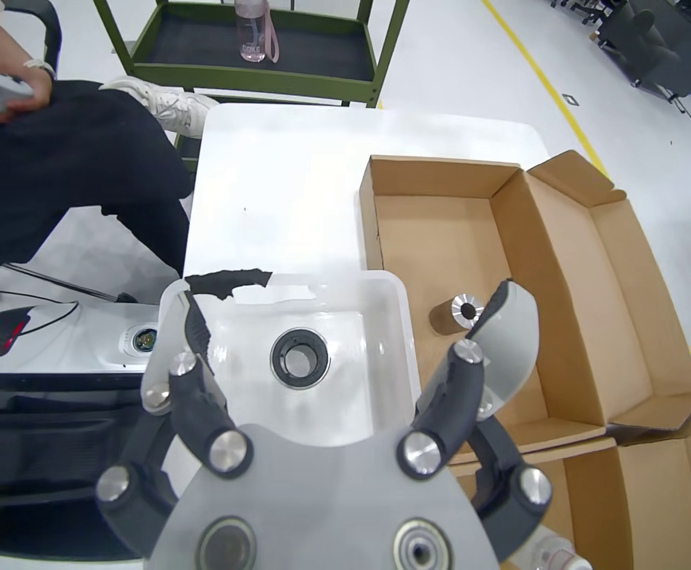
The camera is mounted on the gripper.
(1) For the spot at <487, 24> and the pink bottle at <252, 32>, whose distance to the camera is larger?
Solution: The spot at <487, 24>.
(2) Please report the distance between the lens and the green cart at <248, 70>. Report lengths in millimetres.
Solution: 629mm.
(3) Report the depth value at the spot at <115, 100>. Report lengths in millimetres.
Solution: 404mm.
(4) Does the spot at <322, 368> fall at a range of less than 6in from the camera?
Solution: No.
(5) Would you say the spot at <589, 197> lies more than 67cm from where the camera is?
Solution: No.
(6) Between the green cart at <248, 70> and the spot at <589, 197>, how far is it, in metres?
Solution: 0.776m.
